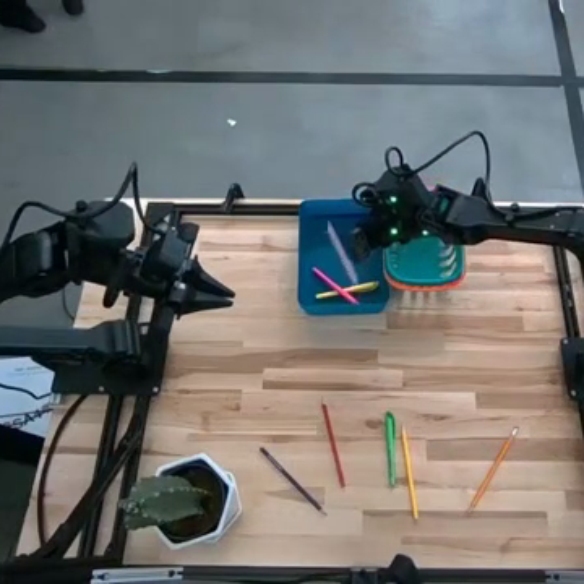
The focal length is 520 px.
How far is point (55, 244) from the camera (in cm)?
65.9
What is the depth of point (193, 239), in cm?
74.2
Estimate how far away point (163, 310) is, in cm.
66.6
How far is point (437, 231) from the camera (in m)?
0.809
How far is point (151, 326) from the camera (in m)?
0.654
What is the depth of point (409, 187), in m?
0.805
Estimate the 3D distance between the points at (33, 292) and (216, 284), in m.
0.226
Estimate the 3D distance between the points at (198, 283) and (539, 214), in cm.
49.8
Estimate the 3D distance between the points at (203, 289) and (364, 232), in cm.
28.9
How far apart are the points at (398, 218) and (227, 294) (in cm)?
31.7
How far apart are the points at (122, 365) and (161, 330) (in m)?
0.314
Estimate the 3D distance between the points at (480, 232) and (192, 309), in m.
0.443
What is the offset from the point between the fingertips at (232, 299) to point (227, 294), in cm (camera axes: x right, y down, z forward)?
-0.7, -0.7, -0.2
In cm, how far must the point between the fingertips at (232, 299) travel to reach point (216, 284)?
3.2
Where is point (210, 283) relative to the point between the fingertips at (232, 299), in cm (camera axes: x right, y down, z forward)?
-2.9, -2.3, -1.6
